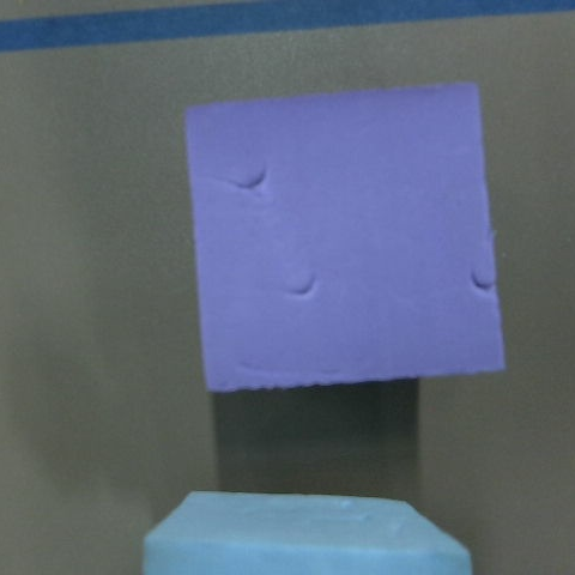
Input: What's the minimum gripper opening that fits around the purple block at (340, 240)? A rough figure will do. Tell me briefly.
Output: From the image, the width of the purple block at (340, 240) is estimated at 6 cm.
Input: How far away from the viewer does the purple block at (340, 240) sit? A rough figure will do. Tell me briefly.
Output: The camera is separated from the purple block at (340, 240) by 11 cm.
